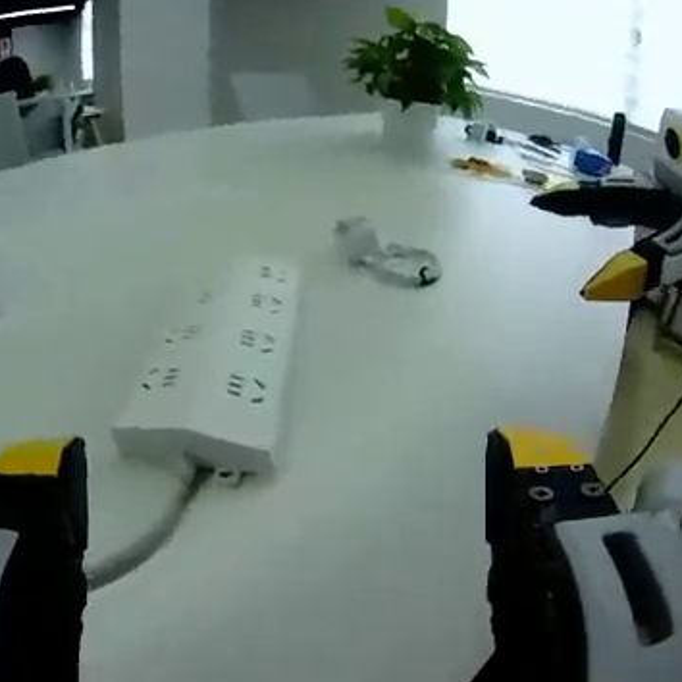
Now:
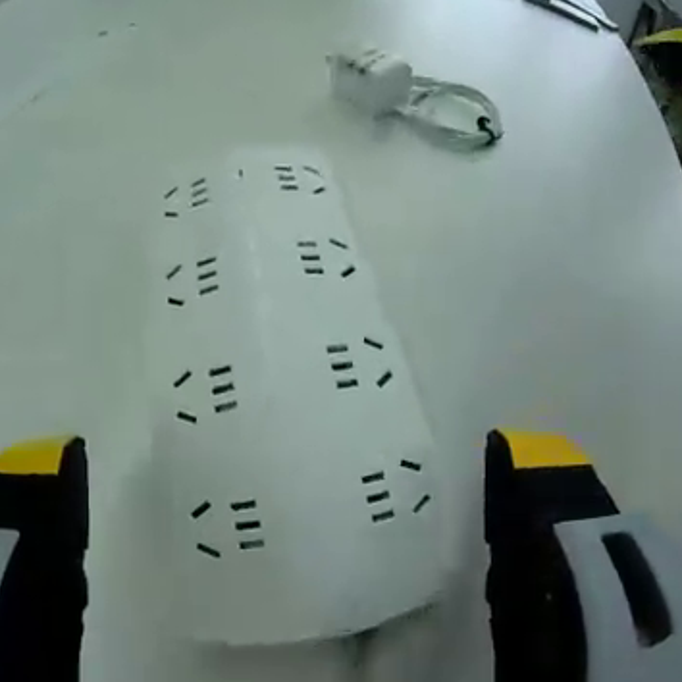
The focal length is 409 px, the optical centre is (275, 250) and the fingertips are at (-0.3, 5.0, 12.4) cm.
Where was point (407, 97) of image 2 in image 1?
[376, 253]
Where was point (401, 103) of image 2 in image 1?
[367, 255]
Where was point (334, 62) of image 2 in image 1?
[336, 227]
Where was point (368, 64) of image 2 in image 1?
[351, 225]
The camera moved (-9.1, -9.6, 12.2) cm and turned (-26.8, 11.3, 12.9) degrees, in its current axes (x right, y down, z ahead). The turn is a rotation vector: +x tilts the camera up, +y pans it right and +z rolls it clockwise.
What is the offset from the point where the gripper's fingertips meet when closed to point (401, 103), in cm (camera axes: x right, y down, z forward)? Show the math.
Match in image 1: (367, 255)
Lens distortion: large, but it has little effect on this depth
Without the rotation = (367, 255) rotated by (26.8, -11.3, -12.9) degrees = (265, 39)
Disparity in x = 265 - 401 = -136 px
Pixels from centre = 265 - 275 = -10 px
Depth = (focal length * move right - pixels from centre * move ahead) / disparity = (409 * (-9.1) - (-10) * 12.2) / (-136) = (-3721.9 - (-122)) / (-136) = -3599.9 / (-136) = 26.5 cm
Right of the camera ~ 8.9 cm
Down from the camera ~ -10.4 cm
Offset = (right, down, depth) - fingertips = (8.9, -10.4, 26.5) - (-0.3, 5.0, 12.4) = (9.2, -15.4, 14.1) cm
Between the fingers? no
